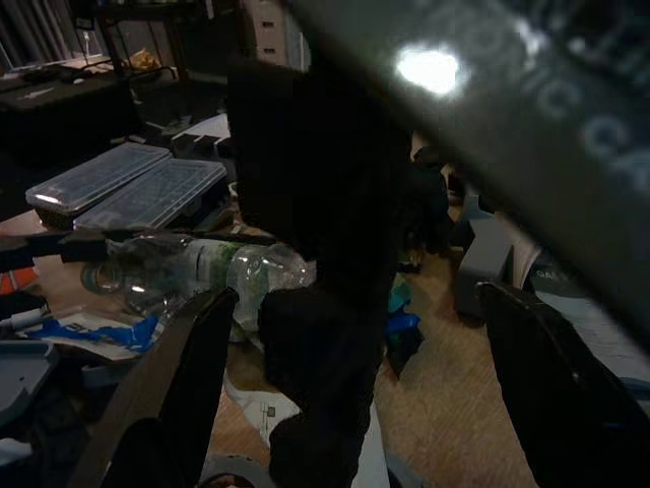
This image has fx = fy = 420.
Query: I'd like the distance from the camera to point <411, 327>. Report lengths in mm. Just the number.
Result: 298
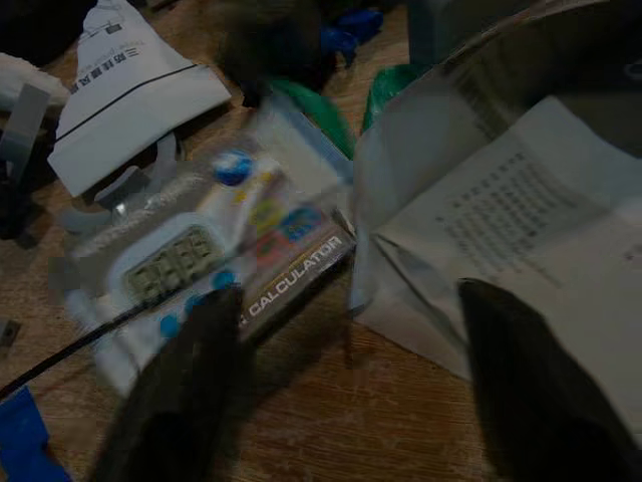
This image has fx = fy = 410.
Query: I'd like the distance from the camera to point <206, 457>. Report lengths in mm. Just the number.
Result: 77
